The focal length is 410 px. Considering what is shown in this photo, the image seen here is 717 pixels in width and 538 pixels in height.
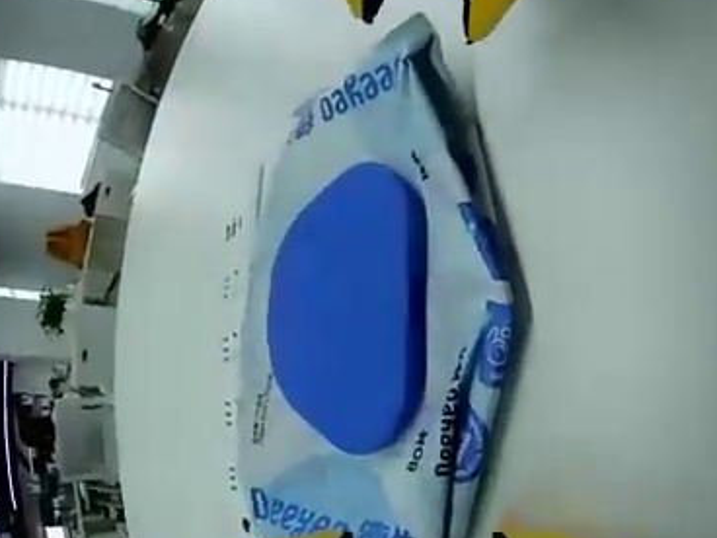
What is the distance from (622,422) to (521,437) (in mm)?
32

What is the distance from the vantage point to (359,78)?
169 millimetres

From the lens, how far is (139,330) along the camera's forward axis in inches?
20.17

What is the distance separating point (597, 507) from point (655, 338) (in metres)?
0.05

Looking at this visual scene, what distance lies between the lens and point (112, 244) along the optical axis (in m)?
2.83

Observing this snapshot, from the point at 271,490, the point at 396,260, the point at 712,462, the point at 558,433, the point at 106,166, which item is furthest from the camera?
the point at 106,166

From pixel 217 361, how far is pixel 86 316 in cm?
308.5

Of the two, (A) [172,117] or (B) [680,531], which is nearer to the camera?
(B) [680,531]

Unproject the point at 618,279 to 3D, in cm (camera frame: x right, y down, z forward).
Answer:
(7.1, 0.1, 9.8)

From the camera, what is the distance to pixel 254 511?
17.3 centimetres

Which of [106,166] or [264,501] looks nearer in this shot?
[264,501]

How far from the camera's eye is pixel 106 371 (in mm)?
2462

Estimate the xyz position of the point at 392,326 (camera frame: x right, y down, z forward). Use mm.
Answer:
(12, 20, 140)

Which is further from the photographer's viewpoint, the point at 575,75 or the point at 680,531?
the point at 575,75

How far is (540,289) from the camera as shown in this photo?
116mm

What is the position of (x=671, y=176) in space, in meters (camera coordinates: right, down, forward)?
(0.085, -0.031, 0.091)

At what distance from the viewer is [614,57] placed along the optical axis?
10.9cm

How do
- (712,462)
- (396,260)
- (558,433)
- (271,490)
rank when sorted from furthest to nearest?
(271,490), (396,260), (558,433), (712,462)

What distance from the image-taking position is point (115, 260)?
287.9 cm

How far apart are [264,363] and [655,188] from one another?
0.17 m

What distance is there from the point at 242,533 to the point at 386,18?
13.09 inches

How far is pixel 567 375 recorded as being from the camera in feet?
0.34

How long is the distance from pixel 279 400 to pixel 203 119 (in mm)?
398
